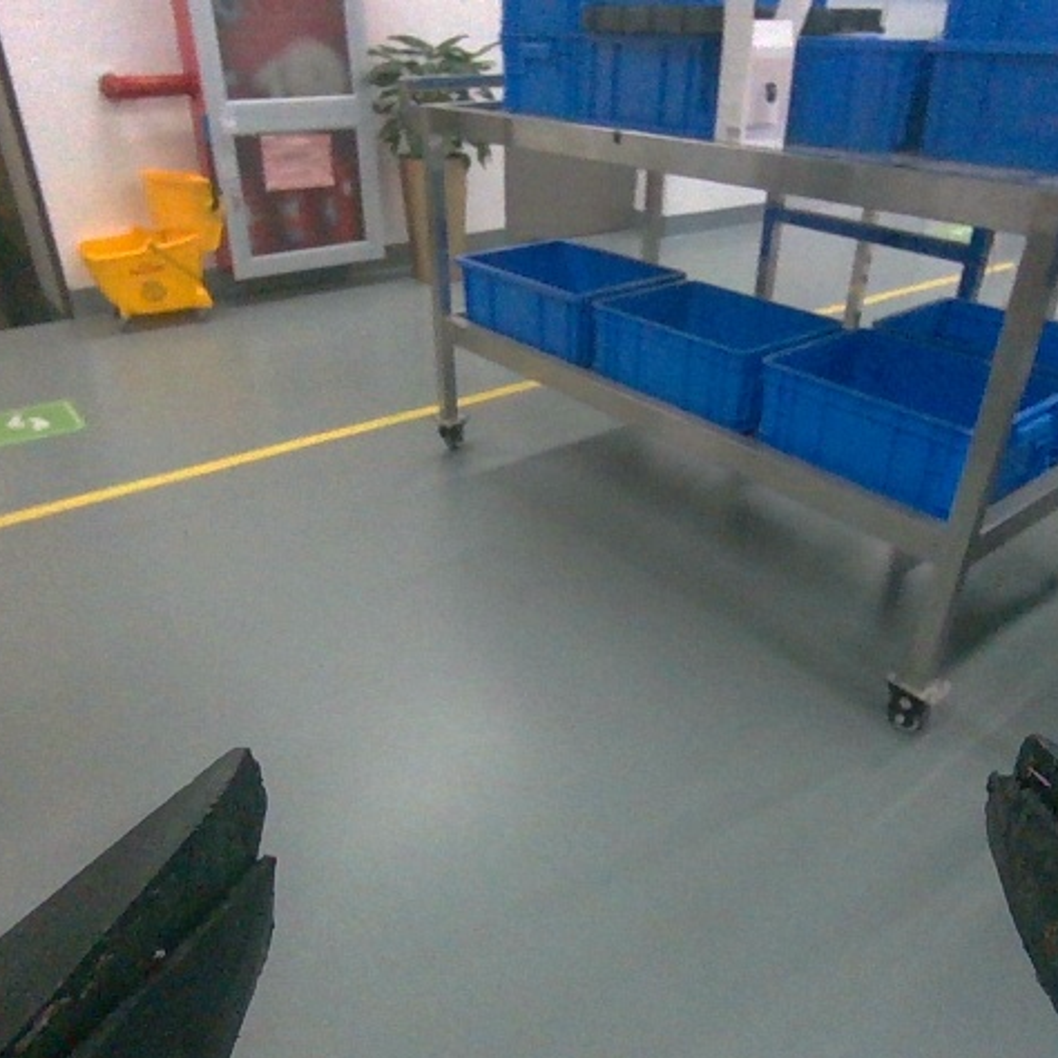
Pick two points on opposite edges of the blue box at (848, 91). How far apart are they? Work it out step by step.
Real span ≈ 22.0 cm
Edge pixels: (792, 87), (921, 98)
Span in pixels = √((921 - 792)² + (98 - 87)²) = 129 px
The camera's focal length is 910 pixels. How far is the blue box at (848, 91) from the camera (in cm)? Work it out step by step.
Distance from the camera = focal length × real span / span in pixels = 910 × 22.0 / 129 = 155.2 cm
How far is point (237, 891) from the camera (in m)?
0.100
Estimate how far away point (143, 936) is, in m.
0.077
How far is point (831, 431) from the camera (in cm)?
154.3
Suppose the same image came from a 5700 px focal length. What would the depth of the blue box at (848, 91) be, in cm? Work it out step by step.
Distance from the camera = focal length × real span / span in pixels = 5700 × 22.0 / 129 = 972.1 cm
